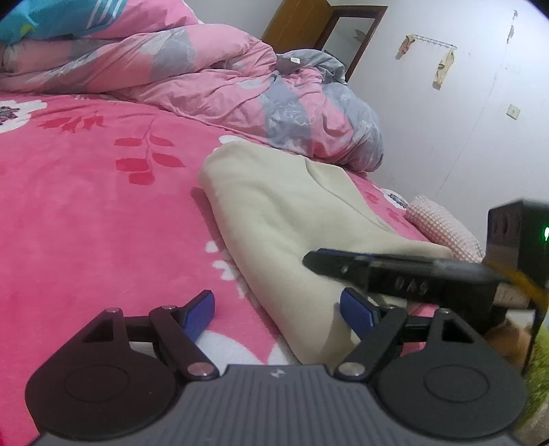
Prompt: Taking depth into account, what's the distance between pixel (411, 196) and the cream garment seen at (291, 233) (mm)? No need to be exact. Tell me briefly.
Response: From pixel (411, 196) to the cream garment seen at (291, 233) it is 1651mm.

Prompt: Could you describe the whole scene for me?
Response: A black robotic gripper with dark fingers is holding a piece of cream fabric above a bright pink sheet with darker red leaf-like prints. Behind it lies a rumpled pile of pink and grey bedding, with some teal fabric at the upper left. In the background are a plain pale wall, a brown wooden frame and a small string of pegs or clips.

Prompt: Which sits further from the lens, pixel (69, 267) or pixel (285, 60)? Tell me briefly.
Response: Out of pixel (285, 60) and pixel (69, 267), the one further from the camera is pixel (285, 60).

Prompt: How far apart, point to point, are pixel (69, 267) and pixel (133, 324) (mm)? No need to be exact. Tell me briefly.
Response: Measured in 3D, the distance from pixel (69, 267) to pixel (133, 324) is 88mm.

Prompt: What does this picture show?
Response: A black gripper is holding a cream piece of cloth over a bed with a bright pink patterned sheet and rumpled bedding behind it.

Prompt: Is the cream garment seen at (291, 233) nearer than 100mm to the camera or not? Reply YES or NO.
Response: NO

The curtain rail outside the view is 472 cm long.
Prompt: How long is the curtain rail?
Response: 472 cm

